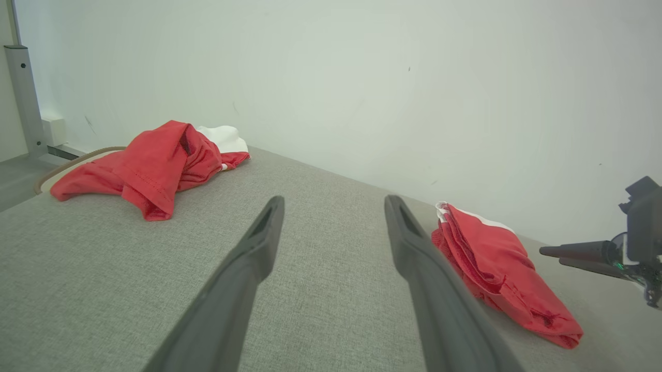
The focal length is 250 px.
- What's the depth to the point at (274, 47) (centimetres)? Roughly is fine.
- The depth is 62 cm.
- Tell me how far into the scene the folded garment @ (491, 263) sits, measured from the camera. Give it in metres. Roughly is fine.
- About 0.29 m from the camera.
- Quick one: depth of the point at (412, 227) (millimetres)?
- 88 mm, roughly.
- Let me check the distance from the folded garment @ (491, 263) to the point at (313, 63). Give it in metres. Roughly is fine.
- Straight line: 0.57 m.
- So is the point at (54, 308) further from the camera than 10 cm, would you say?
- yes
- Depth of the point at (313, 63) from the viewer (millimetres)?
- It's about 622 mm away.
